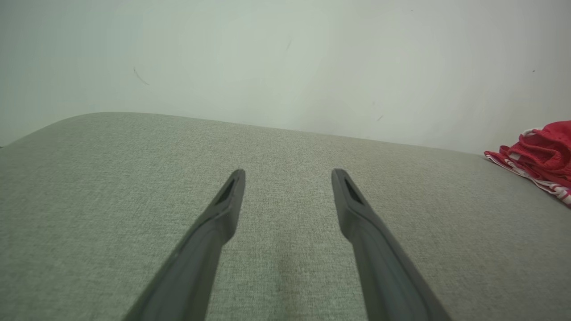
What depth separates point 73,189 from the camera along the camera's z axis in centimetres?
17.4

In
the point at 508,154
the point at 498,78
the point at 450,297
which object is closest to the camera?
the point at 450,297

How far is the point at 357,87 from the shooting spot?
479 mm

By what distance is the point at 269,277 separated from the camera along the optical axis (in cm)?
13.6

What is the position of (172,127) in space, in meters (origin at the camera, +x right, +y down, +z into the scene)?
(-0.150, -0.037, 0.295)

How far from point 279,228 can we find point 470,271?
152mm

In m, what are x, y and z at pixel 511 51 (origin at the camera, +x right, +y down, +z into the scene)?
(0.527, -0.240, 0.465)

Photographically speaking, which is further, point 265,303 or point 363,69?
point 363,69

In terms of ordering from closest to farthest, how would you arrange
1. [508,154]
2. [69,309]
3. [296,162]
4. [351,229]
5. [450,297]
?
[351,229] → [69,309] → [450,297] → [296,162] → [508,154]

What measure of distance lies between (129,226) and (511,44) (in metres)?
0.764

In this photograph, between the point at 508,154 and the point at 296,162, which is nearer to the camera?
the point at 296,162

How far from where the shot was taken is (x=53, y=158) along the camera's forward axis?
0.680 feet

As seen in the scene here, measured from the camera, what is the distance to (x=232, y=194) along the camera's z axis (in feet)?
0.288

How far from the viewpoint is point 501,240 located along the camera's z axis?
0.194 metres

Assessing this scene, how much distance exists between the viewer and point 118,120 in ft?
0.983

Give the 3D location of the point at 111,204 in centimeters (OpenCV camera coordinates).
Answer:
(-13.3, 3.9, 16.5)

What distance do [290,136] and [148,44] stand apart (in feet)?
1.095

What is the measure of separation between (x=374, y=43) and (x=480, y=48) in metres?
0.255

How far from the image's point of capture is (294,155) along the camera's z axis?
0.268m

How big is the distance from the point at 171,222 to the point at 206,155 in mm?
93

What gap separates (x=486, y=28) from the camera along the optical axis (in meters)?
0.438

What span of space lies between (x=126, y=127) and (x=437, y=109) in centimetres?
63.7

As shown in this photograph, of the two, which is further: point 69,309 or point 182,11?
point 182,11
